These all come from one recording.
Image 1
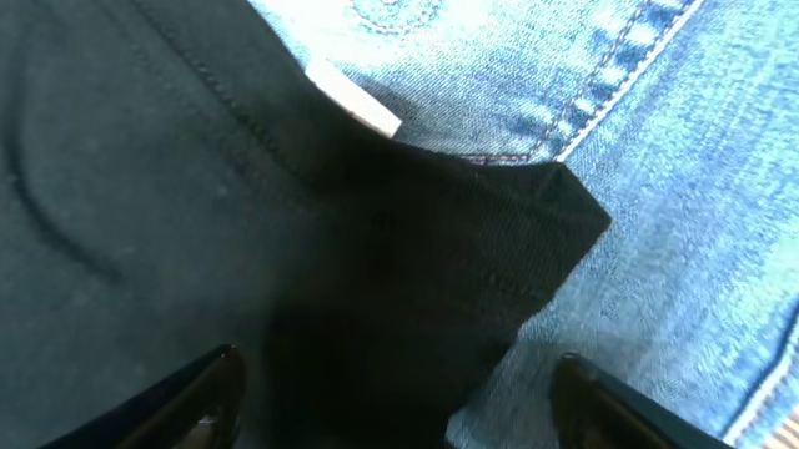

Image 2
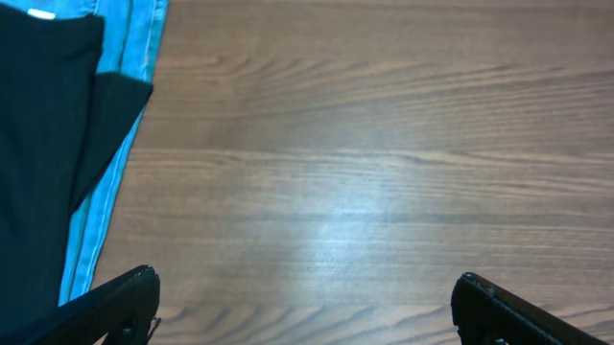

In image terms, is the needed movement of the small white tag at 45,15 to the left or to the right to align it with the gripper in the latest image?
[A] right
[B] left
A
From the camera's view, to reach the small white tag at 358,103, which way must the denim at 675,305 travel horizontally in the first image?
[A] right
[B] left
B
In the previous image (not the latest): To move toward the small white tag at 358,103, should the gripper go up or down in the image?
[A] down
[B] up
B
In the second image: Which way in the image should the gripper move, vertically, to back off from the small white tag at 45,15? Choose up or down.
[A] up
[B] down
B
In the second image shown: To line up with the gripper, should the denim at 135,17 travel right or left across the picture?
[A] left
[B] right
B
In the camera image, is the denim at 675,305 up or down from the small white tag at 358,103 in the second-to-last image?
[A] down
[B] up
A
